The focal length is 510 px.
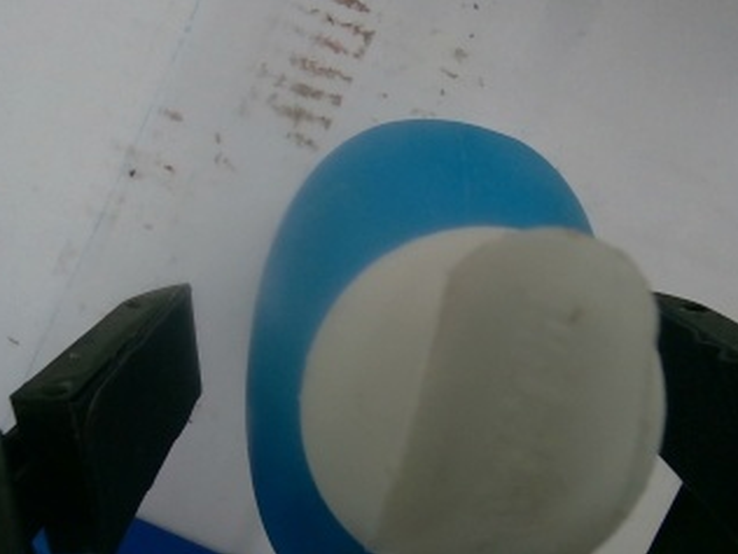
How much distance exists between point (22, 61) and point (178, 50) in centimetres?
7.1

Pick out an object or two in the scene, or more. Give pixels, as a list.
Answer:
- cap [489, 400]

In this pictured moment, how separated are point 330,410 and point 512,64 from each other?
22.8 centimetres

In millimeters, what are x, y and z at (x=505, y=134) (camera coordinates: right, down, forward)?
(62, -65, 233)

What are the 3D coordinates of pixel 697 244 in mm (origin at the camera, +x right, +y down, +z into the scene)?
(153, -15, 240)

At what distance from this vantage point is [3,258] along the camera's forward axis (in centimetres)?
22.5

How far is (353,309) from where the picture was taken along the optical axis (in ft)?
0.148

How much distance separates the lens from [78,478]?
0.062 metres

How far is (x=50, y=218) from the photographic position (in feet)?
0.739

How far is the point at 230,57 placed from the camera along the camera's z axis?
227mm

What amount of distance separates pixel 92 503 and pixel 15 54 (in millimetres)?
240

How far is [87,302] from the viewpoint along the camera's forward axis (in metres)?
0.227

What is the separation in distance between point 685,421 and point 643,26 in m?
0.221

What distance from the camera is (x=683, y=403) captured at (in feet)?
0.263

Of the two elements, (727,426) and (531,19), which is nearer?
(727,426)

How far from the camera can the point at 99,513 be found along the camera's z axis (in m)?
0.064

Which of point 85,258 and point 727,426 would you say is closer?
point 727,426
